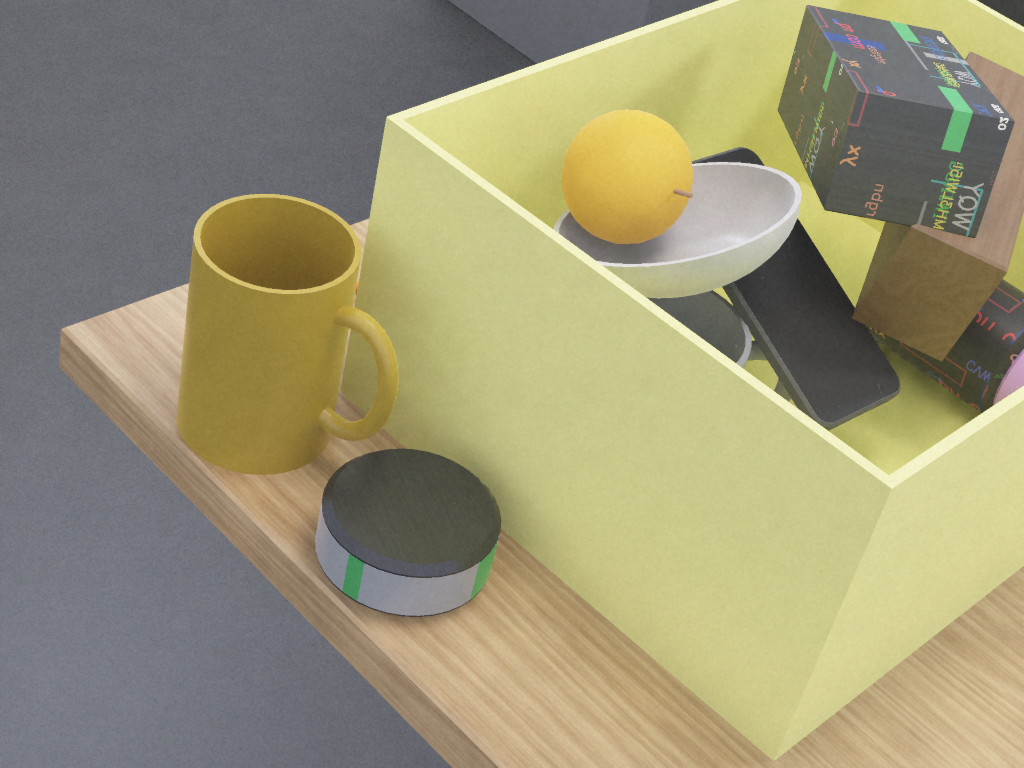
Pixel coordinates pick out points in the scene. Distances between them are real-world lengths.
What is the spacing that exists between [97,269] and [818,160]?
1.393 m

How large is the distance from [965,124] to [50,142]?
167.5 centimetres

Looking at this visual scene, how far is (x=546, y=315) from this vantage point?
83.9 cm

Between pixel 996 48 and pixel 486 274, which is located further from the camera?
pixel 996 48

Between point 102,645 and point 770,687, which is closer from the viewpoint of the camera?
point 770,687

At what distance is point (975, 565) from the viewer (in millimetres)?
896

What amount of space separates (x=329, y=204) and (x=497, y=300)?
5.028 ft

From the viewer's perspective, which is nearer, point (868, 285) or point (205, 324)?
point (205, 324)

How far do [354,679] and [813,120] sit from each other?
3.156ft

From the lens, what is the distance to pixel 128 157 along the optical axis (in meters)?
2.360

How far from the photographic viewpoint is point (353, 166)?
8.003 feet

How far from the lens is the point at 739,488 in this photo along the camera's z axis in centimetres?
79.0

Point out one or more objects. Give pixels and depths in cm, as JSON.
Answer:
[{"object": "mug", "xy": [274, 337], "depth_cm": 86.1}, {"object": "box", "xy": [892, 122], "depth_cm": 89.2}]

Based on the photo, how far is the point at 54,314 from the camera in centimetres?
209.9

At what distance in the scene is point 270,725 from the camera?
171.2 centimetres

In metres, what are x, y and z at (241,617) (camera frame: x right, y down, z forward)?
(-0.263, 0.227, 1.806)

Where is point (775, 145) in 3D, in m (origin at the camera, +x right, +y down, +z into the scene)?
(0.165, -0.149, 1.162)

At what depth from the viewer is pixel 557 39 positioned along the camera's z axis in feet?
8.787
